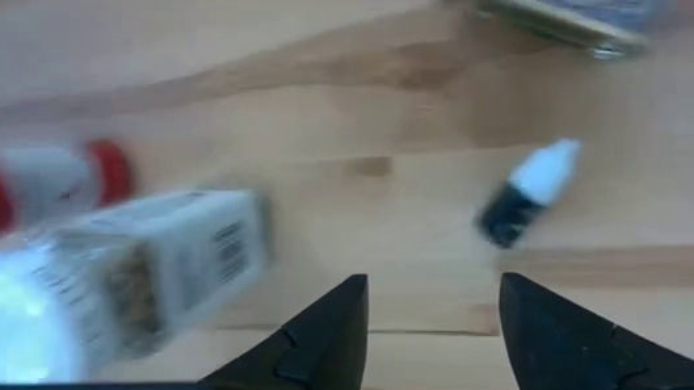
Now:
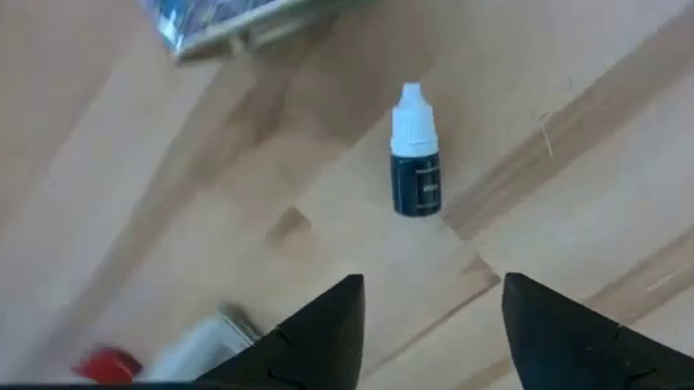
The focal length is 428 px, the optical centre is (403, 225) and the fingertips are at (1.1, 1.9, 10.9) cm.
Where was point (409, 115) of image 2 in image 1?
[552, 162]
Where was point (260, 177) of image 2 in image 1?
[380, 116]
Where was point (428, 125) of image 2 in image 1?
[558, 181]
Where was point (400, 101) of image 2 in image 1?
[550, 147]
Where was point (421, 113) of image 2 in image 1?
[562, 169]
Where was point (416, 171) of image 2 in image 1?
[517, 207]
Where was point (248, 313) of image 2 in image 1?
[274, 206]
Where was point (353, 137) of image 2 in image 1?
[486, 143]
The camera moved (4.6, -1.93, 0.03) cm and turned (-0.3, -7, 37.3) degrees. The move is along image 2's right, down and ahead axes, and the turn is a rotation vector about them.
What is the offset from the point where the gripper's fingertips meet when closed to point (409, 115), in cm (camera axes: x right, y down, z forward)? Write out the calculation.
Match in image 1: (552, 162)
Lens distortion: small
Corrected for the turn = (552, 162) rotated by (0.3, 7, -37.3) degrees = (536, 59)
Disparity in x = 536 - 409 = 127 px
Pixels from centre = 536 - 403 = 133 px
Depth = (focal length · move right - pixels from centre · move ahead) / disparity = (428 · 4.6 - 133 · 0.03) / 127 = (1968.8 - 3.99) / 127 = 1964.81 / 127 = 15.5 cm
Right of the camera = (x - centre x) · depth / focal length = (409 - 403) · 15.5 / 428 = 0.2 cm
Down from the camera = (y - centre y) · depth / focal length = (115 - 225) · 15.5 / 428 = -4.0 cm
Offset = (right, down, depth) - fingertips = (0.2, -4.0, 15.5) - (1.1, 1.9, 10.9) = (-0.9, -5.9, 4.6) cm
Between the fingers? no
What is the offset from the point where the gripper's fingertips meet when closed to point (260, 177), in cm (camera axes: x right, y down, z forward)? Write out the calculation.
Match in image 1: (380, 116)
Lens distortion: small
Corrected for the turn = (380, 116) rotated by (0.3, 7, -37.3) degrees = (367, 134)
Disparity in x = 367 - 260 = 107 px
Pixels from centre = 367 - 403 = -36 px
Depth = (focal length · move right - pixels from centre · move ahead) / disparity = (428 · 4.6 - (-36) · 0.03) / 107 = (1968.8 - (-1.08)) / 107 = 1969.88 / 107 = 18.4 cm
Right of the camera = (x - centre x) · depth / focal length = (260 - 403) · 18.4 / 428 = -6.1 cm
Down from the camera = (y - centre y) · depth / focal length = (177 - 225) · 18.4 / 428 = -2.1 cm
Offset = (right, down, depth) - fingertips = (-6.1, -2.1, 18.4) - (1.1, 1.9, 10.9) = (-7.2, -4.0, 7.5) cm
Between the fingers? no
